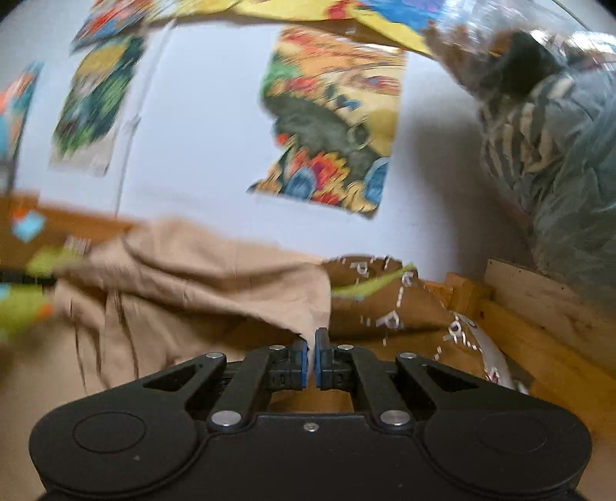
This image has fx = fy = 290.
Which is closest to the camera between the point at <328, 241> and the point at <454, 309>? the point at <454, 309>
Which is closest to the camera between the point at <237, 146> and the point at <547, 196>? the point at <547, 196>
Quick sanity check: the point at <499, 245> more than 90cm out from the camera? no
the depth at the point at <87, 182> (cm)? approximately 49.9cm
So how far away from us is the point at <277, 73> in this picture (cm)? approximately 45.9cm
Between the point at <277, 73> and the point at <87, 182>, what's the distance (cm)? approximately 49.0cm
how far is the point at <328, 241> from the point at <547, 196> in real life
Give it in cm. approximately 36.9cm
